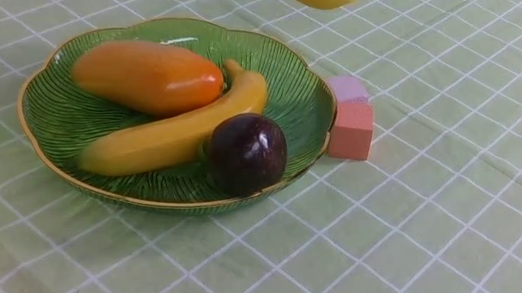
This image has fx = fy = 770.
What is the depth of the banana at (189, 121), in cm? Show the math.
Real size: about 15.2 cm
Edges: (102, 175), (262, 77)
Size in pixels = sqrt((262 - 102)^2 + (175 - 77)^2) = 188 px
Depth = focal length * real size / size in pixels = 770 * 15.2 / 188 = 62.3 cm
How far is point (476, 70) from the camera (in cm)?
79.3
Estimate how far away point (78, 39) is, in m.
0.658
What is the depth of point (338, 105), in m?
0.649
